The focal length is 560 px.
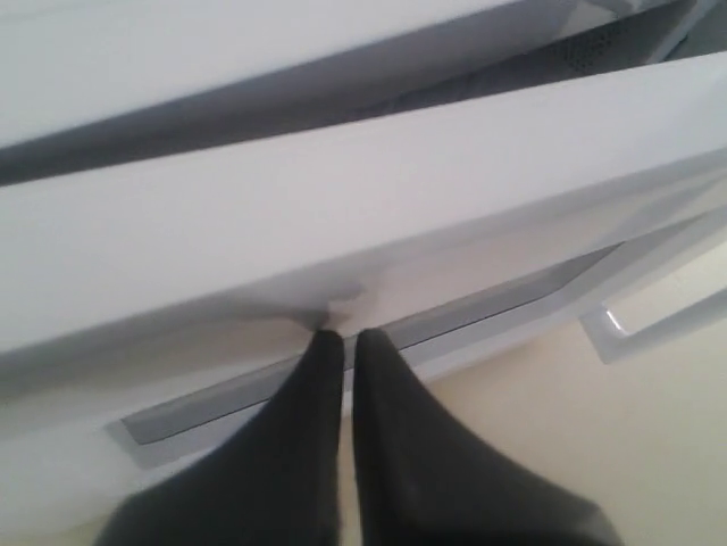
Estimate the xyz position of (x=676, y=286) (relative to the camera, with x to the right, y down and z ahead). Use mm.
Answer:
(238, 29, 427)

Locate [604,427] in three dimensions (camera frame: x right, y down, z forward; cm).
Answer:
(15.4, 11.3, 35.7)

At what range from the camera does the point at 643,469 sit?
1.143ft

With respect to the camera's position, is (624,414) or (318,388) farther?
(624,414)

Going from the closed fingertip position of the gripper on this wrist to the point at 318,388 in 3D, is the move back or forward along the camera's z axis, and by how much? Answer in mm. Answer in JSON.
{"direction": "back", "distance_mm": 28}

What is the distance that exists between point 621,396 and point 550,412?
0.055 m

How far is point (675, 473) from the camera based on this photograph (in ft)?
1.152

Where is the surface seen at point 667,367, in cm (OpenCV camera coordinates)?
(21.0, 8.2, 38.7)

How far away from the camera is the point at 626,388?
374 millimetres

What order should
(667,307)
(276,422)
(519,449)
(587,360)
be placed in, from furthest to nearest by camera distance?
(667,307)
(587,360)
(519,449)
(276,422)

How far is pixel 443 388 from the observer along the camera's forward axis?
34.7cm

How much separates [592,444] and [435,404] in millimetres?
309

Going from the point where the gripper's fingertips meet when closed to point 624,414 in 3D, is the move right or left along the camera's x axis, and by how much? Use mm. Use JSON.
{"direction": "right", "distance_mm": 168}

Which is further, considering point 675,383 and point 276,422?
point 675,383

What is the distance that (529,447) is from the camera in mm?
340

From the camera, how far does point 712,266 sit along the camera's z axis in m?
0.444

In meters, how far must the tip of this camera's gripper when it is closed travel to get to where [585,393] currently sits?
0.292

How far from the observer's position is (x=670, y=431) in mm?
365

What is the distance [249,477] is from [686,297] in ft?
1.453

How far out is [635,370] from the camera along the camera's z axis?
38.2 cm

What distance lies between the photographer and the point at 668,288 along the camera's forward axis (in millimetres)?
425

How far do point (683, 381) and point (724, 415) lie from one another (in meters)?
0.033

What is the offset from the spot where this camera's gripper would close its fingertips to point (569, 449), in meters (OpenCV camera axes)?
(0.126, 0.091, 0.225)

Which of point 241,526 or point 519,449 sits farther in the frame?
point 519,449

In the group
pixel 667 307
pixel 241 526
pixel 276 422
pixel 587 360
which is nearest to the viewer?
pixel 241 526

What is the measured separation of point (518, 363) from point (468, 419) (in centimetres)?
5.3

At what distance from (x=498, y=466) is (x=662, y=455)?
35.2 cm
